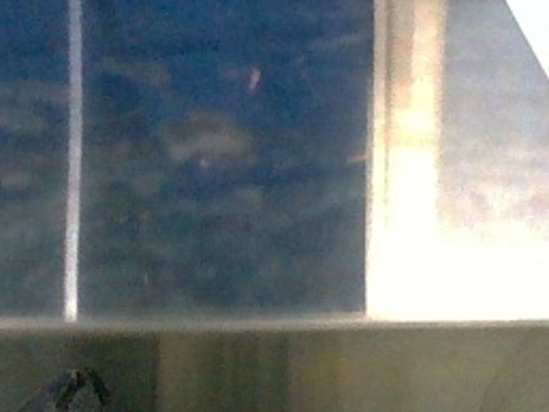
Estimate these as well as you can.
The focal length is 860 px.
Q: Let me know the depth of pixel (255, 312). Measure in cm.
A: Pixel (255, 312) sits 20.5 centimetres from the camera.
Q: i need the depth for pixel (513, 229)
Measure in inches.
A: Measured from the camera, pixel (513, 229) is 8.7 inches away.
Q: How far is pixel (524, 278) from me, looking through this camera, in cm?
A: The depth of pixel (524, 278) is 20.2 centimetres.
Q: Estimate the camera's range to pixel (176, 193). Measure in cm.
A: Pixel (176, 193) appears at a camera distance of 25.1 centimetres.
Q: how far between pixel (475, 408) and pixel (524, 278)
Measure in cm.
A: The real-world distance between pixel (475, 408) and pixel (524, 278) is approximately 3.6 centimetres.
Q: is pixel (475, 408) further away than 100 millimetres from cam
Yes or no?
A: Yes.
